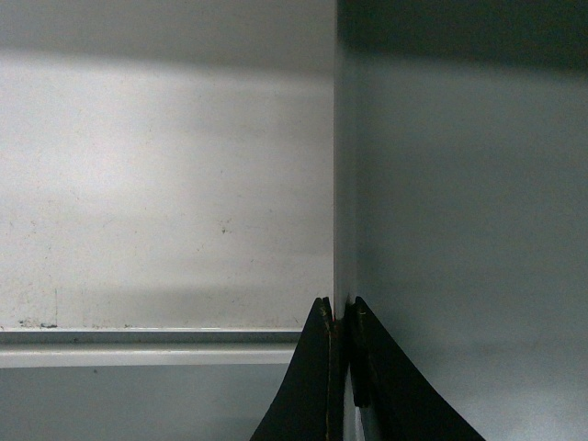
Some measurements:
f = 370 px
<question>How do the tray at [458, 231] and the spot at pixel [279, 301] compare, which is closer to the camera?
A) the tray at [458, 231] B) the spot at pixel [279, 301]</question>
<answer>A</answer>
